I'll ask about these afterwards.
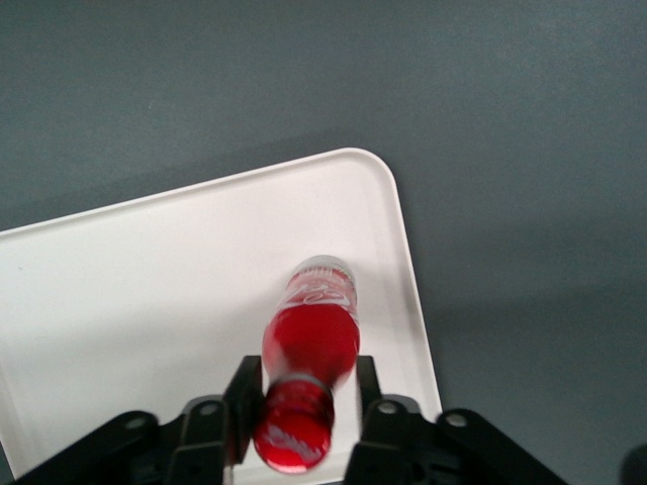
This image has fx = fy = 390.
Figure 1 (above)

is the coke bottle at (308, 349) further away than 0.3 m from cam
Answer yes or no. no
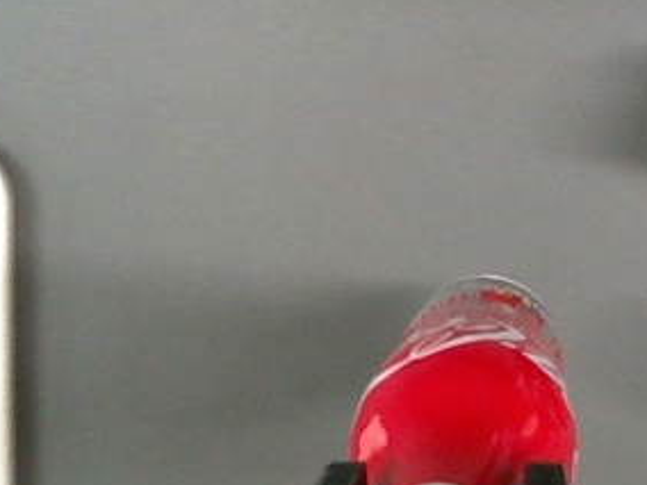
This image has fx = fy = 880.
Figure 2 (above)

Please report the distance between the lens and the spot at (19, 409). 0.479 m
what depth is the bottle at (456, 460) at 0.158 m
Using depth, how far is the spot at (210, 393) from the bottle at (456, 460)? 0.310 m
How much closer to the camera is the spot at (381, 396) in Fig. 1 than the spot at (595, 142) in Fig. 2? 0.279 m
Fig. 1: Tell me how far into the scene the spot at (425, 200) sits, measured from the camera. 0.303 m
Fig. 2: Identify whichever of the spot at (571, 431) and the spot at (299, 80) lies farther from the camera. the spot at (299, 80)
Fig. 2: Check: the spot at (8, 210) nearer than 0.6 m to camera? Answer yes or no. yes
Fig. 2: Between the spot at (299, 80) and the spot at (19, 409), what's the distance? 0.220 m
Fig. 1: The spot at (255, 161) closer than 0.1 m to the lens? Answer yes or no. no
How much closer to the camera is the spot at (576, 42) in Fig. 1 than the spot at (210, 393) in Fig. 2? 0.175 m
